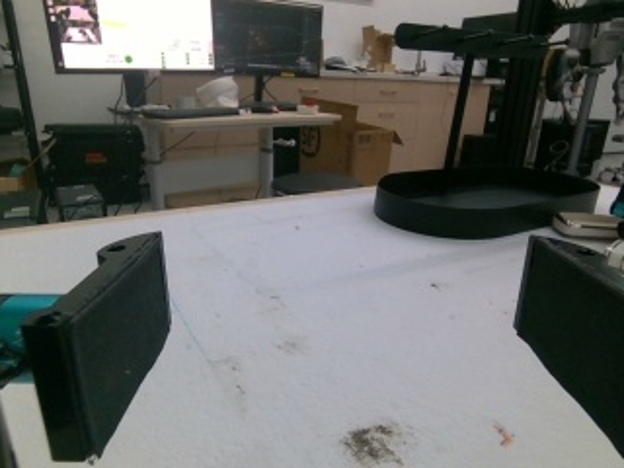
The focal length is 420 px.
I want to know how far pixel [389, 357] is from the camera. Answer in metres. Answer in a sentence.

Pixel [389, 357] is at a depth of 0.225 metres.

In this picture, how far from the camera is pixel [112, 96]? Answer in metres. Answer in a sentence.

From where the picture was taken, pixel [112, 96] is about 2.631 metres away.

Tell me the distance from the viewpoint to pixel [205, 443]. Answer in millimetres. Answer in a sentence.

Pixel [205, 443] lies at roughly 167 millimetres from the camera.

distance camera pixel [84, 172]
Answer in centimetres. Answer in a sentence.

The depth of pixel [84, 172] is 217.6 centimetres.

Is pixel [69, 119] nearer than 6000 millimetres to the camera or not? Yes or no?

yes

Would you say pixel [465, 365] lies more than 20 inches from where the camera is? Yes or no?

no

